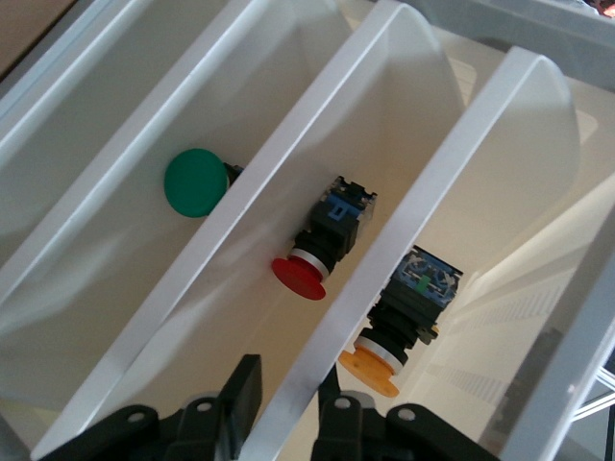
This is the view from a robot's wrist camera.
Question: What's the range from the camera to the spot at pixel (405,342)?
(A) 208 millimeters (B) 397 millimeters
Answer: A

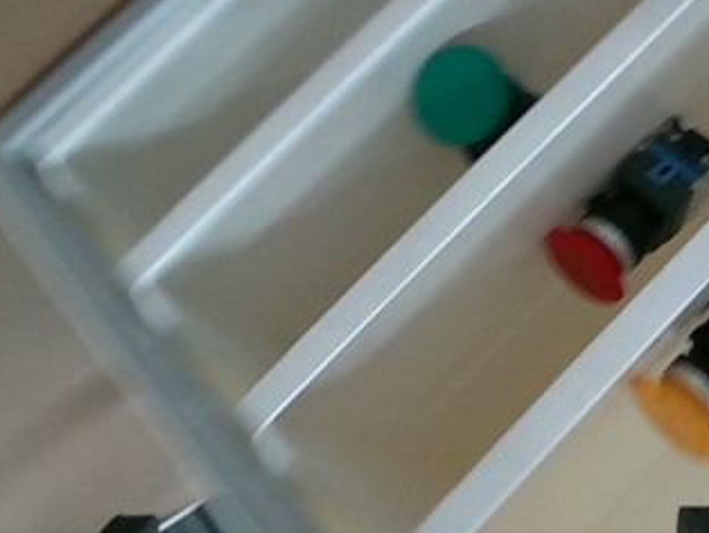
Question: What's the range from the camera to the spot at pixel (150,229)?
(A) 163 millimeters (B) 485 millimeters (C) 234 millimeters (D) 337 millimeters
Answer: D

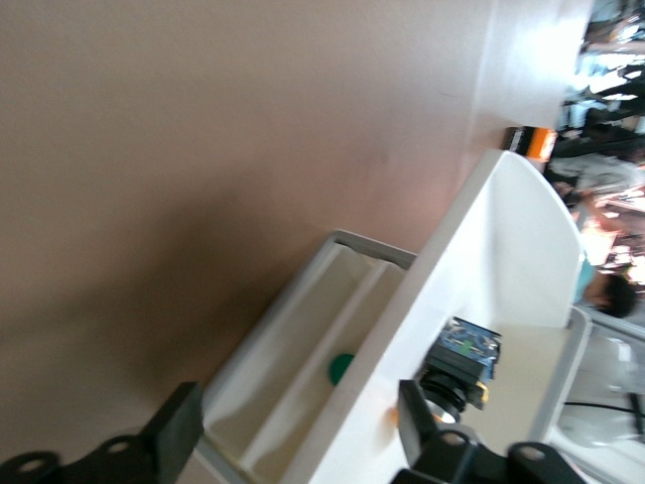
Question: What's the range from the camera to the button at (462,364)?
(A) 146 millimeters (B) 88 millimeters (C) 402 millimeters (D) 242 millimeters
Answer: D

